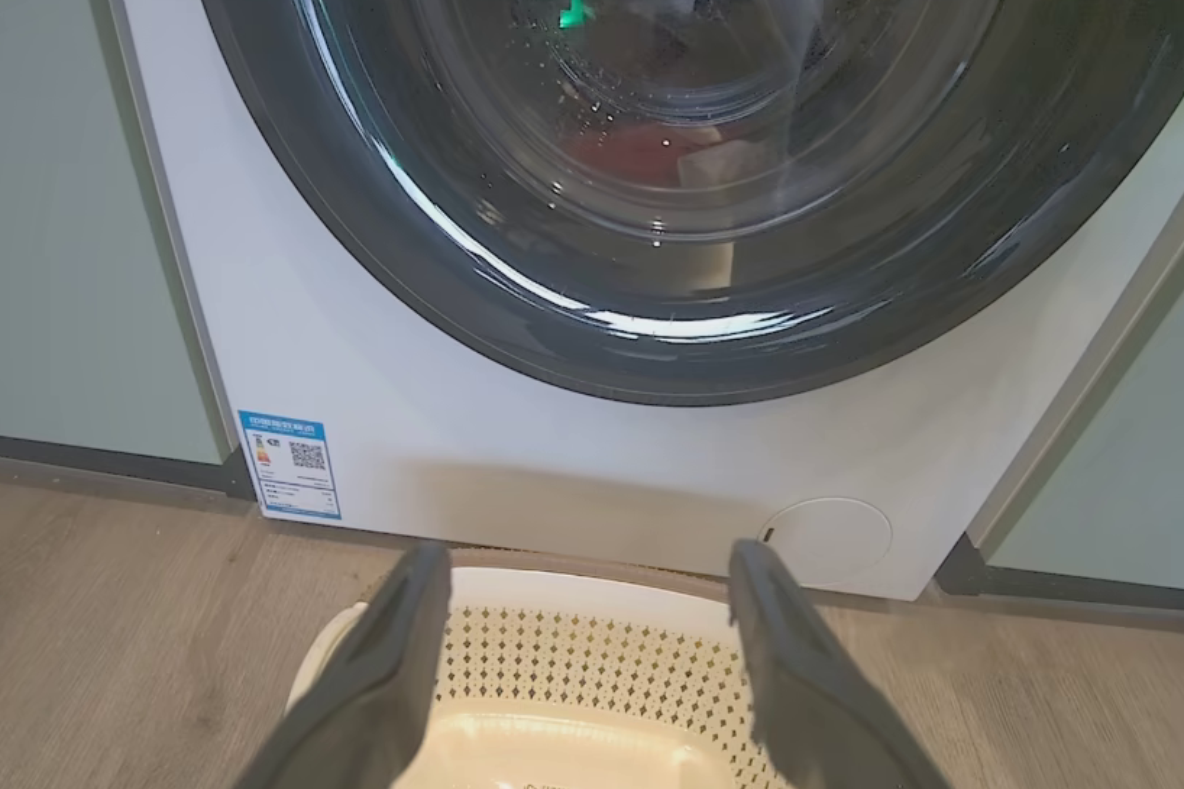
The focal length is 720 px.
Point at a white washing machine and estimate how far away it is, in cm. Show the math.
Position in the image: (663, 251)
Endpoints: (188, 288), (1122, 288)
Span in pixels = 1122 − 188 = 934 px
True span ≈ 62.6 cm
Depth = focal length × true span / span in pixels = 720 × 62.6 / 934 = 48.3 cm
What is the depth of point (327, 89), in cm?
38.3
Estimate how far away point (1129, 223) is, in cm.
42.2
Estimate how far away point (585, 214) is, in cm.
44.5
